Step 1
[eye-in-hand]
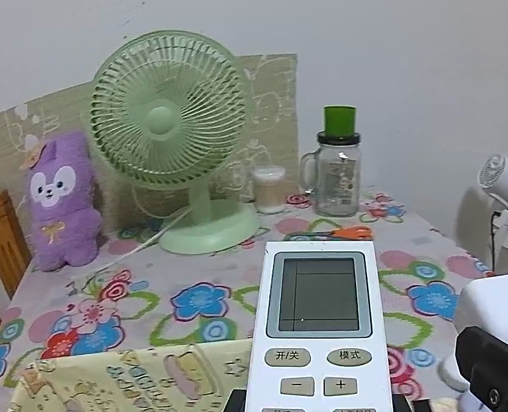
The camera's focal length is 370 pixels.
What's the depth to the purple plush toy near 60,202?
About 55.0 centimeters

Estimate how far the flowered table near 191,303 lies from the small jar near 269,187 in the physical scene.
About 28.7 centimeters

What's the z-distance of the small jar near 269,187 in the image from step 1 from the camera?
About 66.0 centimeters

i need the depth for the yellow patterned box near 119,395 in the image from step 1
About 23.3 centimeters

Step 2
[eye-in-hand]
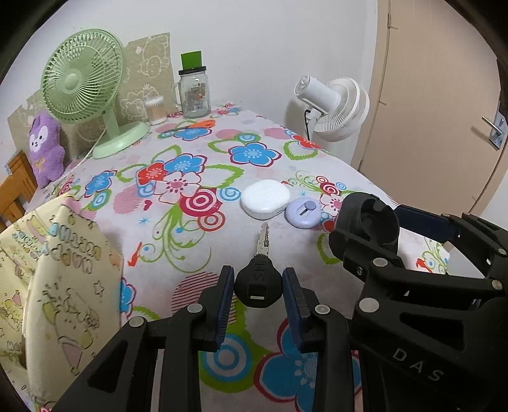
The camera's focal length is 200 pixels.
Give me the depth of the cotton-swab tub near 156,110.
About 42.3 centimeters

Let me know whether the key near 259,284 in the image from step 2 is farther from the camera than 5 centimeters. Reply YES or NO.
YES

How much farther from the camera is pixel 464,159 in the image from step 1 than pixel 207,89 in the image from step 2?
40.8 centimeters

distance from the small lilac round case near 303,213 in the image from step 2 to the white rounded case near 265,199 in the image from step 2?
About 4.3 centimeters

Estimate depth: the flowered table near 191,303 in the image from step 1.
About 43.9 centimeters

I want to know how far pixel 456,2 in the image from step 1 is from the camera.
About 66.0 centimeters

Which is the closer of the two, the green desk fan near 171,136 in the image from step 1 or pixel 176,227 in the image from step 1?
The green desk fan near 171,136 in the image from step 1

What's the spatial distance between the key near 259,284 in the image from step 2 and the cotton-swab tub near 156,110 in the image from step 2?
About 53.7 centimeters

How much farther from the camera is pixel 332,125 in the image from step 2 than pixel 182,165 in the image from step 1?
13.2 centimeters

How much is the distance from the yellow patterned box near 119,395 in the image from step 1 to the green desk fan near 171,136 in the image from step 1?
About 30.8 centimeters

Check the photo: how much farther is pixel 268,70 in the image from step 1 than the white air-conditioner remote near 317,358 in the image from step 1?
About 55.9 centimeters

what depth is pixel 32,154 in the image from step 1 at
About 58.0 centimeters

